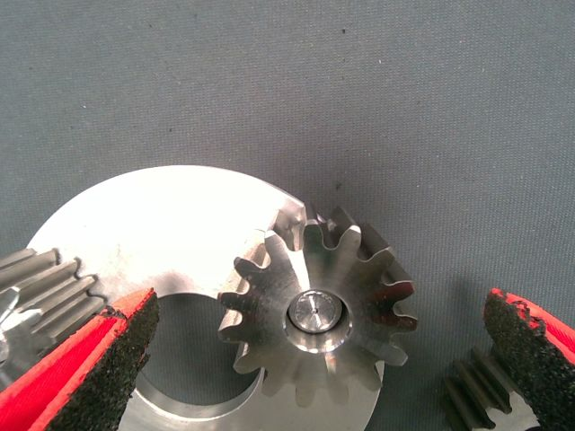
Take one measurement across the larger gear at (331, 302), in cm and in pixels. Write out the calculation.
Real size ≈ 4.5 cm
Edge pixels: (257, 368), (391, 249)
Size in pixels = √((391 − 257)² + (368 − 249)²) = 179 px
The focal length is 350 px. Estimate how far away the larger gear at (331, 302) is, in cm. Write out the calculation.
Distance = focal length × real size ÷ size in pixels = 350 × 4.5 ÷ 179 = 8.8 cm
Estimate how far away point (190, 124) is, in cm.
11.1
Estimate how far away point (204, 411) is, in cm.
13.2
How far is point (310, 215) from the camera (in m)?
0.111
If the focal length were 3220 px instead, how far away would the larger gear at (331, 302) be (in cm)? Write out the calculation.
Distance = focal length × real size ÷ size in pixels = 3220 × 4.5 ÷ 179 = 80.9 cm
